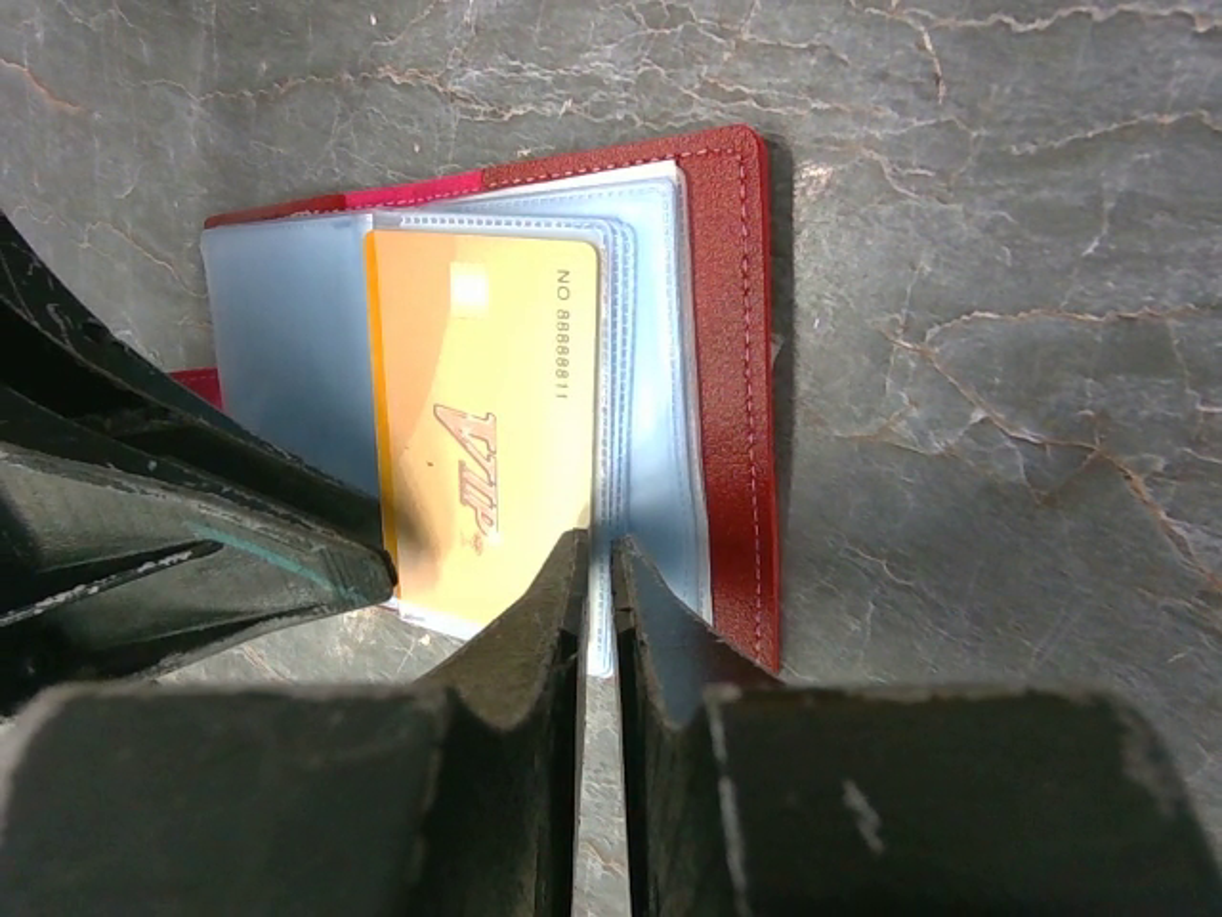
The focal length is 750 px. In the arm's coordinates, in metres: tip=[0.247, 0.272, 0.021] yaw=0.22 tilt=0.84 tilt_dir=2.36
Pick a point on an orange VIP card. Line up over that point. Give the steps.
Orange VIP card: pixel (482, 319)
Spot straight below the gripper: (623, 535)
Error right in the picture ~ -0.023 m
Error up in the picture ~ 0.045 m
Picture right, in the arm's axes = (cos(yaw), sin(yaw)) = (cos(0.22), sin(0.22)) = (0.976, 0.218)
Picture up, in the arm's axes = (-sin(yaw), cos(yaw)) = (-0.218, 0.976)
Move = error right * picture right + error up * picture up = -0.023 * (0.976, 0.218) + 0.045 * (-0.218, 0.976) = (-0.032, 0.039) m
Goal = tip + move = (0.247, 0.272) + (-0.032, 0.039) = (0.215, 0.311) m
Distance to move = sqrt((-0.032)**2 + 0.039**2) = 0.050 m
Lined up before moving (within 0.02 m)? 0.050 >= 0.02, so no
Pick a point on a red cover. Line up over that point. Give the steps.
Red cover: pixel (722, 161)
Spot straight below the gripper: (623, 535)
Error right in the picture ~ 0.025 m
Error up in the picture ~ 0.071 m
Picture right, in the arm's axes = (cos(yaw), sin(yaw)) = (cos(0.22), sin(0.22)) = (0.976, 0.218)
Picture up, in the arm's axes = (-sin(yaw), cos(yaw)) = (-0.218, 0.976)
Move = error right * picture right + error up * picture up = 0.025 * (0.976, 0.218) + 0.071 * (-0.218, 0.976) = (0.009, 0.075) m
Goal = tip + move = (0.247, 0.272) + (0.009, 0.075) = (0.256, 0.347) m
Distance to move = sqrt(0.009**2 + 0.075**2) = 0.076 m
Lined up before moving (within 0.02 m)? 0.076 >= 0.02, so no
